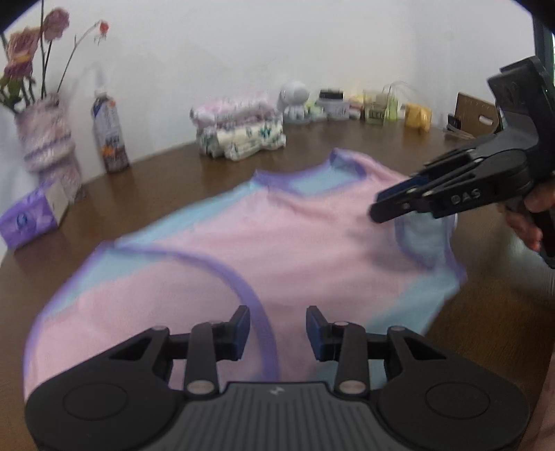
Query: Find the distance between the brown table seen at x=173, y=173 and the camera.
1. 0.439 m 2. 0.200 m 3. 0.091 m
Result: 1
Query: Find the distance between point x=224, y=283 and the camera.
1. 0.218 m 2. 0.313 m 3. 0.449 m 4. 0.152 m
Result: 1
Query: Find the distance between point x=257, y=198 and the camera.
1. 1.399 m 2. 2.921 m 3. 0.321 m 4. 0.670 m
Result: 3
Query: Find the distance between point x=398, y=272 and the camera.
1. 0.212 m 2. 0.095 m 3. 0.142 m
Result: 1
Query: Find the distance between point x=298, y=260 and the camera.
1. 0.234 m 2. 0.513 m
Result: 1
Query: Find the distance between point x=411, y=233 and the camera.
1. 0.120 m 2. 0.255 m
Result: 2
